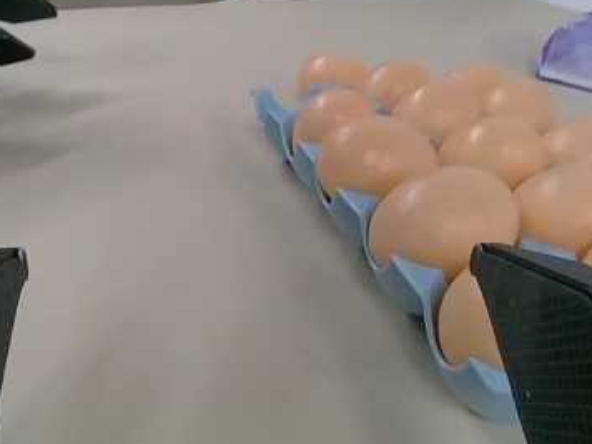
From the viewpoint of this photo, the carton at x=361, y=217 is 23.9cm away.
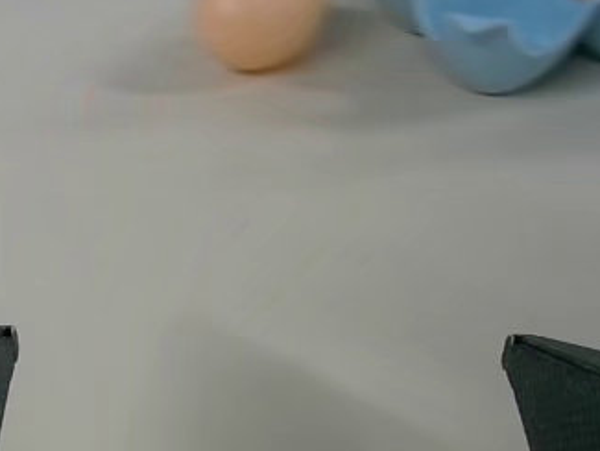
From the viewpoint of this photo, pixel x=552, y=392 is 9.2cm away.
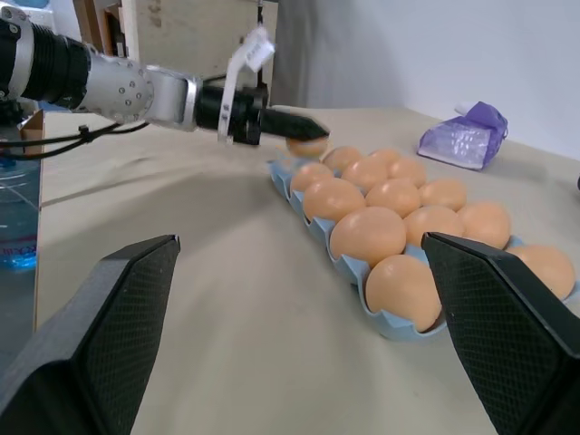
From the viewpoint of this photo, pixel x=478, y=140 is 50.6cm away.
